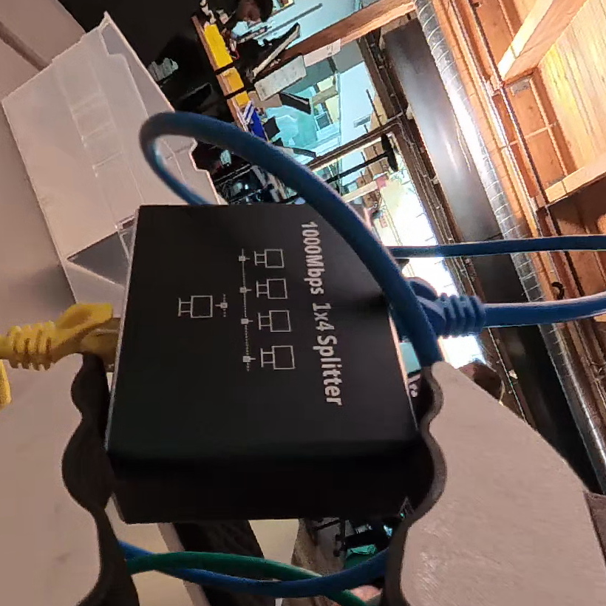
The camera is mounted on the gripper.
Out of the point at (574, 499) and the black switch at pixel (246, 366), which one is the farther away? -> The black switch at pixel (246, 366)
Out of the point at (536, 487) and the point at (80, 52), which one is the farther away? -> The point at (80, 52)
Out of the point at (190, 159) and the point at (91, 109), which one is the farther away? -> The point at (190, 159)
